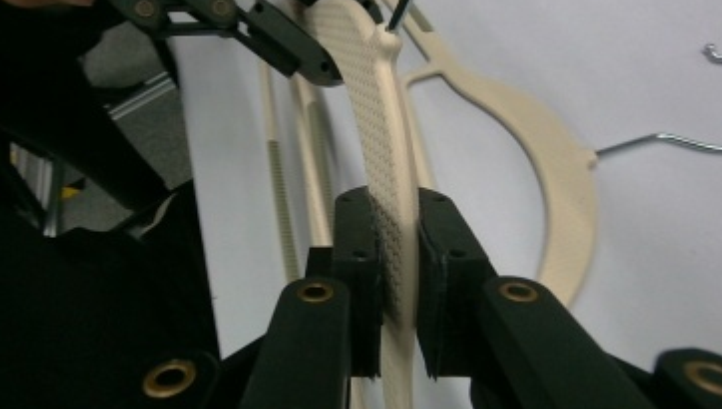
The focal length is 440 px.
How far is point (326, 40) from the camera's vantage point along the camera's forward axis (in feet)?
0.465

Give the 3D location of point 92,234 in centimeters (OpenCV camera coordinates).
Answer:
(-23.4, 2.6, 37.1)

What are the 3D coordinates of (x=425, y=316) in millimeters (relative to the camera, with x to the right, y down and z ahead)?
(13, 22, 86)

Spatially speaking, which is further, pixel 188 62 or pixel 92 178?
pixel 92 178

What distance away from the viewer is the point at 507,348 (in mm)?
62

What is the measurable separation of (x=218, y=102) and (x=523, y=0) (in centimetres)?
19.1

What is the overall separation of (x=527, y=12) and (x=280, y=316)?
0.756 ft

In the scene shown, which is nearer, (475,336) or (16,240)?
(475,336)

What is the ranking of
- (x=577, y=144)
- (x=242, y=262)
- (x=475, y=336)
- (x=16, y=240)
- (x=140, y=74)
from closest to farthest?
1. (x=475, y=336)
2. (x=577, y=144)
3. (x=242, y=262)
4. (x=16, y=240)
5. (x=140, y=74)

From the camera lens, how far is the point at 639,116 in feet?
0.624

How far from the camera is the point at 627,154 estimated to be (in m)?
0.185

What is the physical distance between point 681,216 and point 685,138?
0.035 meters

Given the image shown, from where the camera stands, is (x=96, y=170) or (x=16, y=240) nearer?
(x=16, y=240)

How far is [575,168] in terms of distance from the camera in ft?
0.614

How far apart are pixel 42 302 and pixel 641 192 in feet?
1.092

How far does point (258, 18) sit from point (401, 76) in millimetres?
114

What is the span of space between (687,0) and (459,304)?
22.1 centimetres

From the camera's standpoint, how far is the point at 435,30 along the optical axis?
24.6cm

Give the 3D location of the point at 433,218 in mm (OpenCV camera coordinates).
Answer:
(15, 3, 91)

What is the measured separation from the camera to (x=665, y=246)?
0.545 feet

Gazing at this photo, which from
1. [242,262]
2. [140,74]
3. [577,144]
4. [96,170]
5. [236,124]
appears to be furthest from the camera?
[140,74]

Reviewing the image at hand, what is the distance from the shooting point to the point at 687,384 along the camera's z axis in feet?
0.180

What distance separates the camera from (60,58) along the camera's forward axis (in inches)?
13.79
